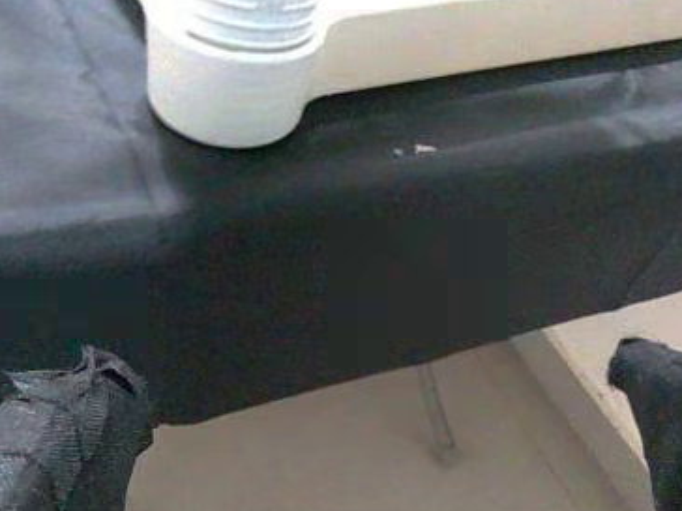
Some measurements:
depth order the point at column 559, row 231 vs the point at column 349, row 261 - farther: the point at column 559, row 231
depth order the point at column 60, row 19 vs the point at column 636, row 255 - farther: the point at column 636, row 255
depth order the point at column 150, row 294 vs the point at column 564, row 122 - farther: the point at column 564, row 122
distance from camera to the point at column 622, row 199: 34.8 cm
true distance the point at column 60, row 19 to the point at column 559, row 231: 22.2 cm
